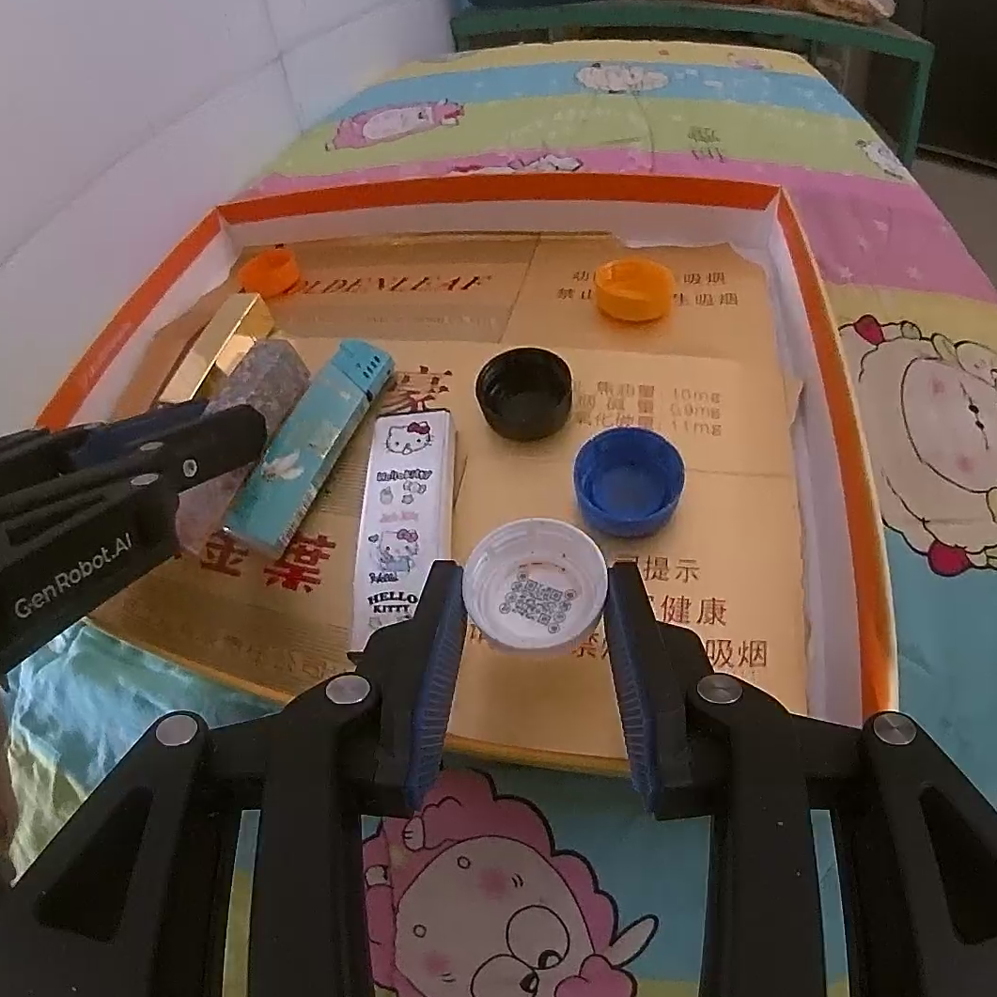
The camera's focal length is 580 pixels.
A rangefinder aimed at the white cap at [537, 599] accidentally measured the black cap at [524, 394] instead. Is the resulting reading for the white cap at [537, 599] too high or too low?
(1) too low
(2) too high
2
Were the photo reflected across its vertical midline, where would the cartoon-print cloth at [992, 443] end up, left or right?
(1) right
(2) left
2
